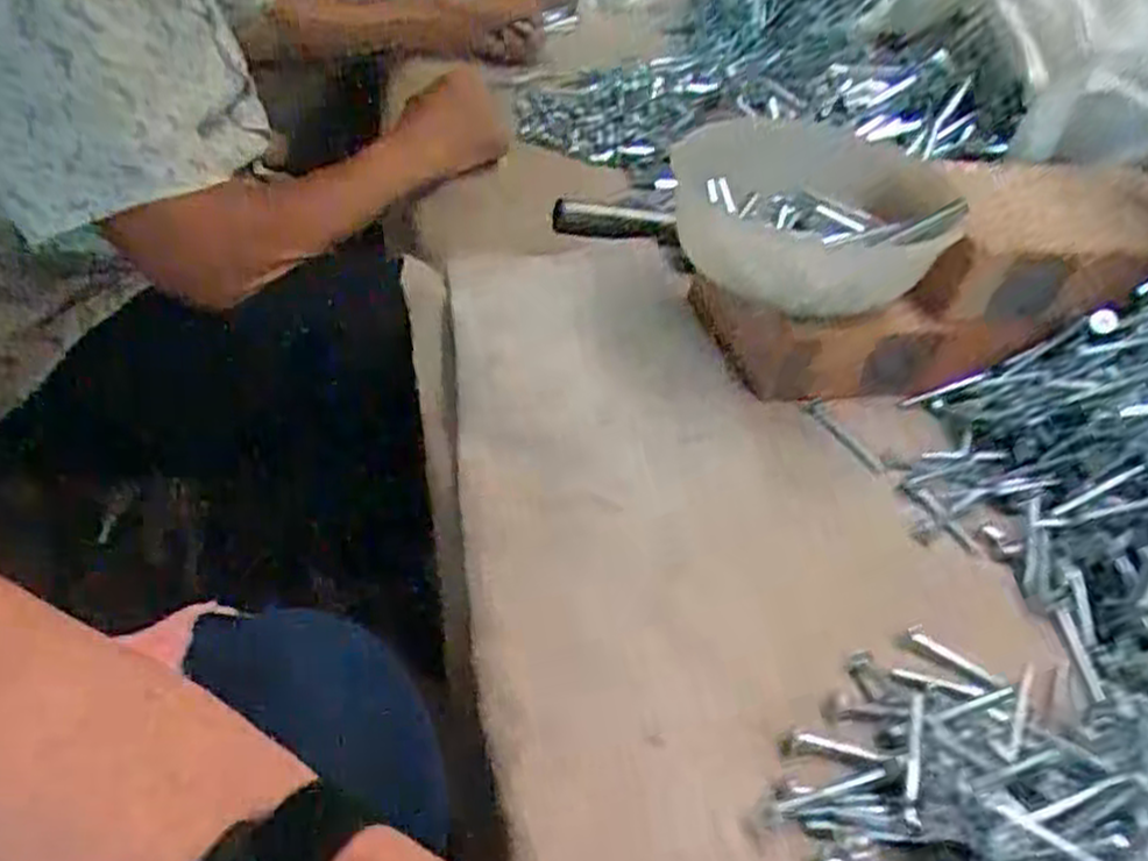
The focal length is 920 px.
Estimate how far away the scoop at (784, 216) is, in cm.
56.5
